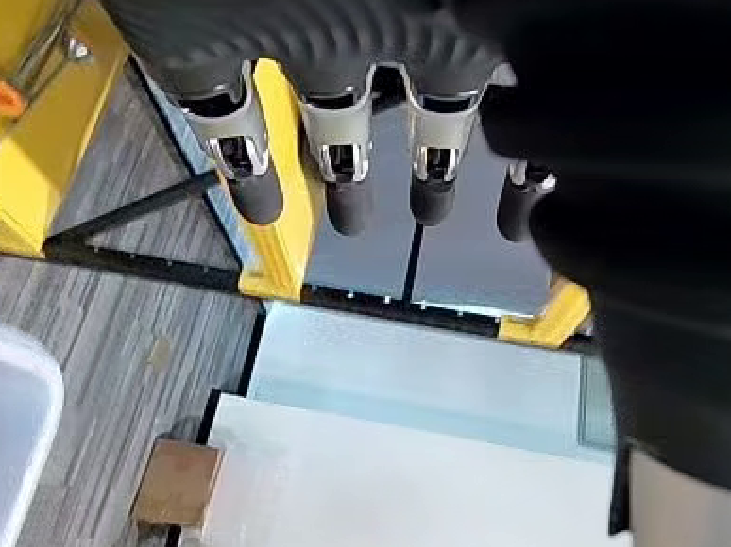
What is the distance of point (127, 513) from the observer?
121.9 cm

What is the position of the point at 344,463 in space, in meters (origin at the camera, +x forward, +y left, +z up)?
(1.546, 0.057, -0.514)

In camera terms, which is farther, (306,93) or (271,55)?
(306,93)

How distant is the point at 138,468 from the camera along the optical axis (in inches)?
48.90

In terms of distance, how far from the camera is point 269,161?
0.163 meters

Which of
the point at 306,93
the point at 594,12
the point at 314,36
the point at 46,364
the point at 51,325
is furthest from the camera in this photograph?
the point at 51,325

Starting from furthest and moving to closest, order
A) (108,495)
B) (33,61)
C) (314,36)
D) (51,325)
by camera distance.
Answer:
(108,495), (51,325), (33,61), (314,36)

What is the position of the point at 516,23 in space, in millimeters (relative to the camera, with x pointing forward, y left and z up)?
(57, -14, 23)

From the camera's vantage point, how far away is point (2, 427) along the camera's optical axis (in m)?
0.360

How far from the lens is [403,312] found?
28.52 inches

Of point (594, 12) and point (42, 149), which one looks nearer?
point (594, 12)

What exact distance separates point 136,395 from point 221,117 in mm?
1182

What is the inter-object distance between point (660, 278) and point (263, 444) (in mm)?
1589

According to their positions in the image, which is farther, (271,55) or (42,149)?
(42,149)

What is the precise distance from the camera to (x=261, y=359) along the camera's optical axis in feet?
5.876

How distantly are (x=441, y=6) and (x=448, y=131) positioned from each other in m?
0.089

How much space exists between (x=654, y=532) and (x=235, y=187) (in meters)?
0.136

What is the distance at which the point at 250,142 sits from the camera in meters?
0.146

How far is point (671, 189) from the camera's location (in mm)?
50

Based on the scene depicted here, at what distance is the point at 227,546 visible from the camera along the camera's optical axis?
4.640ft

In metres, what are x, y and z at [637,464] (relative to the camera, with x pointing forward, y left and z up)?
(0.062, -0.030, -0.021)

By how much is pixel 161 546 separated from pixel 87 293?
0.755 m

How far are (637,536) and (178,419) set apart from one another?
1.459 m
